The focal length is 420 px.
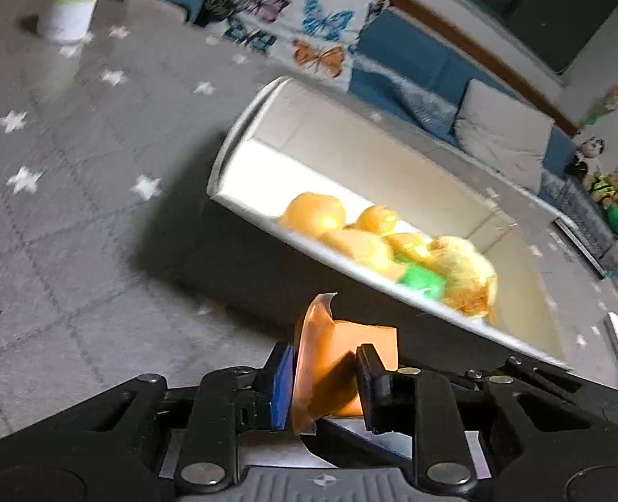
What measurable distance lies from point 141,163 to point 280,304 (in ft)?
0.488

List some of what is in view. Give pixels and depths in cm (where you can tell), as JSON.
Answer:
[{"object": "glossy orange packet", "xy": [344, 366], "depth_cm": 14.5}, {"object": "box", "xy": [266, 120]}]

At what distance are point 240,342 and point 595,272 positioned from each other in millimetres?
747

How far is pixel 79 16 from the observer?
32.3 cm

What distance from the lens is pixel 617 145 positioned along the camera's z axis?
200.7 centimetres

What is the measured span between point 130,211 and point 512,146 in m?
2.048

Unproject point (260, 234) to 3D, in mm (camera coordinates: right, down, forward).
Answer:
(-22, -8, 194)

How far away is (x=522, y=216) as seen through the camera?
633mm

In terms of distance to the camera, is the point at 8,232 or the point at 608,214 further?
the point at 608,214

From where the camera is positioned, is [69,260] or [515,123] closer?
[69,260]

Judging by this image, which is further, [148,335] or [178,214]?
[178,214]

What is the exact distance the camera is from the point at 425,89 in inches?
71.91

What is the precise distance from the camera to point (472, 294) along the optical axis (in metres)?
0.292

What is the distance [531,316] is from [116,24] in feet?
1.743

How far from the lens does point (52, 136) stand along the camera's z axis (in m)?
0.251

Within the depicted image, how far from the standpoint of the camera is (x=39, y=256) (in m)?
0.193

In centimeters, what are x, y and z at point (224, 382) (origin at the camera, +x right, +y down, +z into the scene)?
(-2.1, 3.2, 9.7)

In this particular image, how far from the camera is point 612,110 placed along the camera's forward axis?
2.062 m
